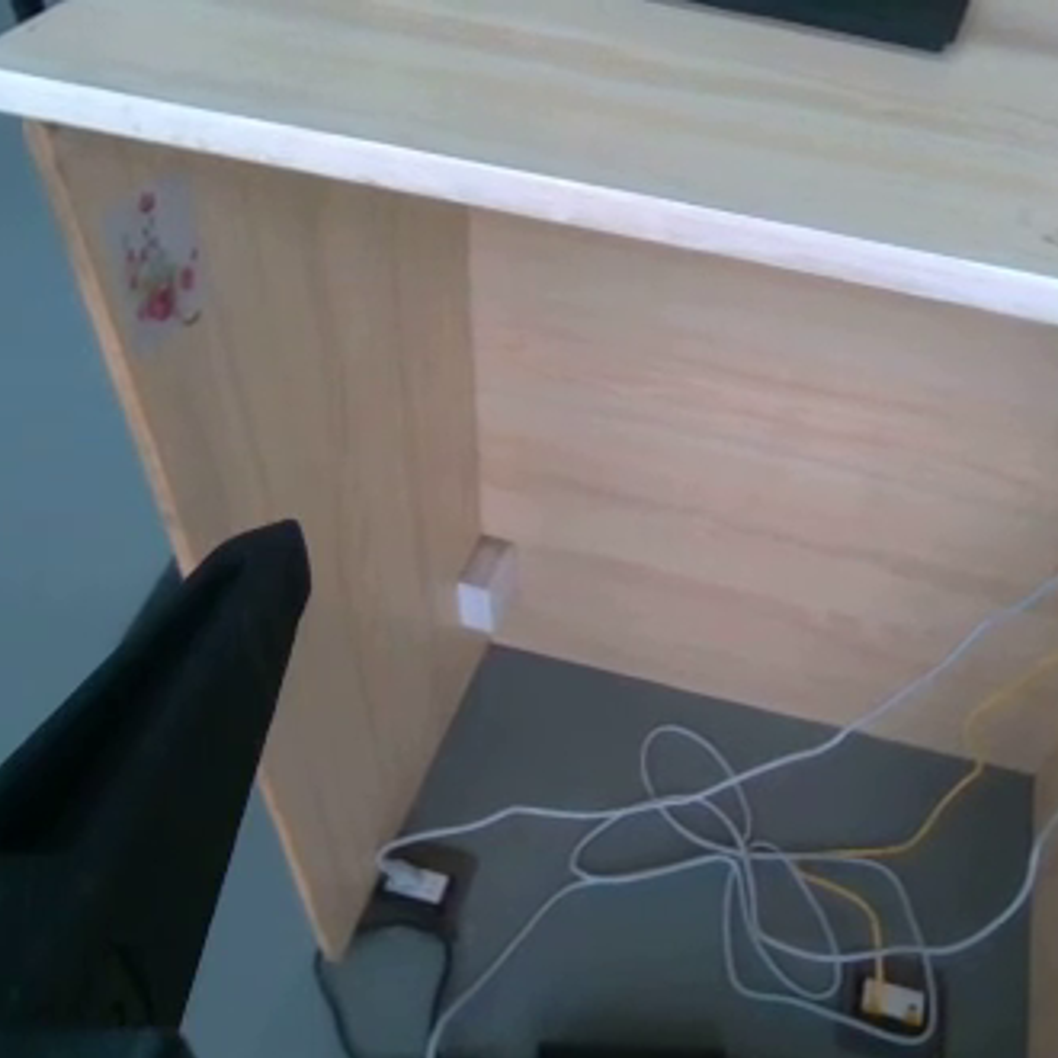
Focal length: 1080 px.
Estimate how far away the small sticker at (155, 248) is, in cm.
55.1
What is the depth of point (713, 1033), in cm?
112.7
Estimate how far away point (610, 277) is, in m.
0.970
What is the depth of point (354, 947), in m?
1.156
